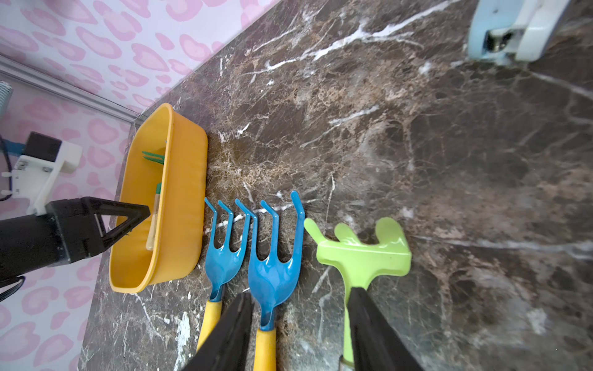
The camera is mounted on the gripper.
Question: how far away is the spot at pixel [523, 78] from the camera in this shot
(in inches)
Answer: Approximately 5.0 in.

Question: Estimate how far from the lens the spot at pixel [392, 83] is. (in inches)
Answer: Approximately 7.0 in.

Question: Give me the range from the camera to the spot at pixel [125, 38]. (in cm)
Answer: It's roughly 42.3 cm from the lens.

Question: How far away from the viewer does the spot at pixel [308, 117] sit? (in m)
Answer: I'd say 0.225 m.

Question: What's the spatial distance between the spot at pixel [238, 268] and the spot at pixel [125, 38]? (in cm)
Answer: Just about 50.0 cm.

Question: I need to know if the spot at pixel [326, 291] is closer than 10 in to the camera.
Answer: Yes.

